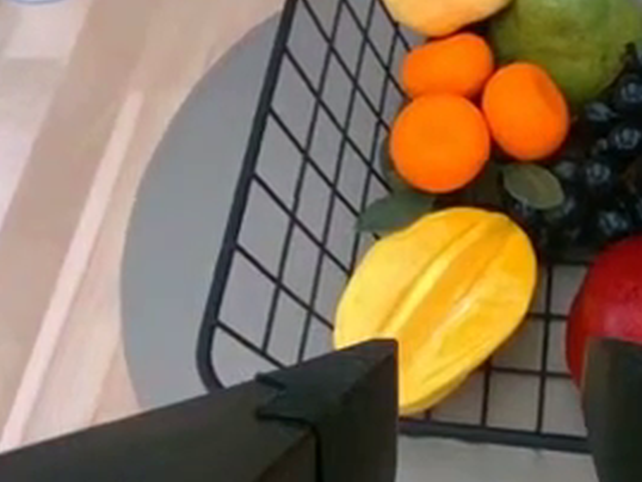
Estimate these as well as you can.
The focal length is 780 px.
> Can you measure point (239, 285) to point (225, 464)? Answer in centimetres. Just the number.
35.5
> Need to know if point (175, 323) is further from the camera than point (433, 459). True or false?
true
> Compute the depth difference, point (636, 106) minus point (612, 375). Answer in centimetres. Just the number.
22.6
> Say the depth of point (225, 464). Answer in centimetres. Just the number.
5.3
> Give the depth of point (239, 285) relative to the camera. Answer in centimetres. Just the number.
40.6
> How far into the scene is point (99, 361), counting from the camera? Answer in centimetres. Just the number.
40.9
